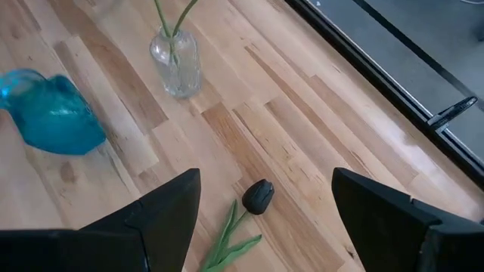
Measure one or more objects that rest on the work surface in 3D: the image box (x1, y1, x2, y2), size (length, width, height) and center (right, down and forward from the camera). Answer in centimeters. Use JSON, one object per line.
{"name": "clear glass vase", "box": [150, 28, 201, 98], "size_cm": [5.9, 4.6, 10.0], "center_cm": [-9.0, -9.6, 35.5]}

